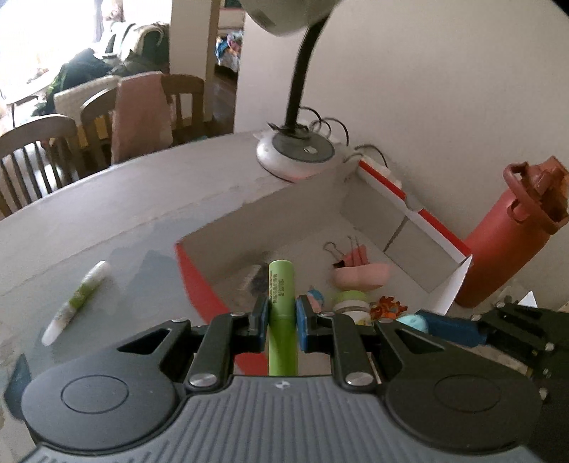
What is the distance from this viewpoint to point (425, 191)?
1.740ft

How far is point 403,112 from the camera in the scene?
0.491 meters

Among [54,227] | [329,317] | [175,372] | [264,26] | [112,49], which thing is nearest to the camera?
[175,372]

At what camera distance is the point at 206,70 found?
1659mm

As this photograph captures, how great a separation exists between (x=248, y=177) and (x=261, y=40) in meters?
0.616

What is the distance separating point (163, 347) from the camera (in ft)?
0.242

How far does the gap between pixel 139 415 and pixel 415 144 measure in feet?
2.009

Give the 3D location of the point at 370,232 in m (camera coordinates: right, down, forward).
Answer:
(0.134, -0.007, 0.392)

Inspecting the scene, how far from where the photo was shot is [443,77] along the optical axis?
0.377 meters

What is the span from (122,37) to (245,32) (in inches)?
82.85

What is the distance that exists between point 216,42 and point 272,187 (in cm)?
177.0

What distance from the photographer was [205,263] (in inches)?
10.52

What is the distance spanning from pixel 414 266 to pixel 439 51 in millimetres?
420

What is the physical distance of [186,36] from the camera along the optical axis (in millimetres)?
1347

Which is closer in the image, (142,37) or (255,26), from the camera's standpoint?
(255,26)

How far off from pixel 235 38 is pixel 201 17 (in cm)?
156.0

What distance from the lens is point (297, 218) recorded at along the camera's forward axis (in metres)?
0.342

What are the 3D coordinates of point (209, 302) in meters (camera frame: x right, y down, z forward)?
(-0.060, 0.054, 0.210)

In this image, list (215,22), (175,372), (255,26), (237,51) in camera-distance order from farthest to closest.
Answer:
(237,51)
(215,22)
(255,26)
(175,372)

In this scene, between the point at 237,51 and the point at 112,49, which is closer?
the point at 112,49

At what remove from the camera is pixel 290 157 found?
1.514 ft

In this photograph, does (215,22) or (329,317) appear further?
(215,22)

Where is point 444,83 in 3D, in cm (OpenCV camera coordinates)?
(31.7, -30.0, 38.3)
